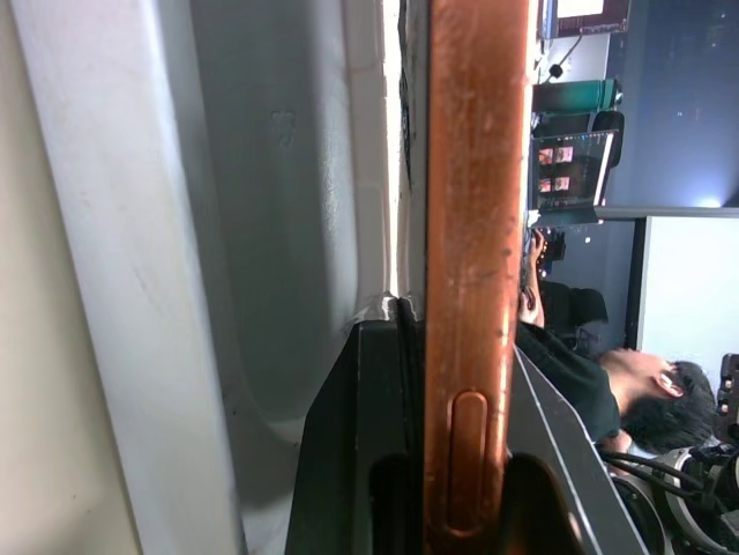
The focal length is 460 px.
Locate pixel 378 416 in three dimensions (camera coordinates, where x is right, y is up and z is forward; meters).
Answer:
(0.001, -0.019, 0.064)

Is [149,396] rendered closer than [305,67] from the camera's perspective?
Yes

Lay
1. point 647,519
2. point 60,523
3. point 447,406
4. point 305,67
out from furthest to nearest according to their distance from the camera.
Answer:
point 647,519, point 305,67, point 60,523, point 447,406

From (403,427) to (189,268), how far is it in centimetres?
3.7

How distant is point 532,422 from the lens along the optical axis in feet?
0.211

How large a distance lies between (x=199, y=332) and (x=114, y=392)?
1.9 cm

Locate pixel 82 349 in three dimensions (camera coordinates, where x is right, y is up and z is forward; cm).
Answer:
(-4.9, -1.2, 7.8)

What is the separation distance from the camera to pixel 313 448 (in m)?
0.063

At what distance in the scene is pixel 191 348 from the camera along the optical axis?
2.64 inches

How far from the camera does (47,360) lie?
0.238 feet

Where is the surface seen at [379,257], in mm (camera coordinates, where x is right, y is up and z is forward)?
(4, 8, 166)

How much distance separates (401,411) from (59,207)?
0.059 meters

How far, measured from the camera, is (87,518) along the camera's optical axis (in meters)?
0.081

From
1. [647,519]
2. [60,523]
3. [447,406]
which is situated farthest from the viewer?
[647,519]

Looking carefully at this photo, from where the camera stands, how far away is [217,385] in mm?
70

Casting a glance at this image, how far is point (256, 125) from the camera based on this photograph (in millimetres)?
109

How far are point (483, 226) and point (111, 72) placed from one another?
0.051 metres

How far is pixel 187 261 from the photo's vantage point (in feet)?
0.211

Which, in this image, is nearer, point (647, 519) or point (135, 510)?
point (135, 510)

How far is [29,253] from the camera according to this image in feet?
0.225

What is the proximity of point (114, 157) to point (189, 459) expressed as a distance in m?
0.047

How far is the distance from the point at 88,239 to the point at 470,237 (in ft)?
0.172
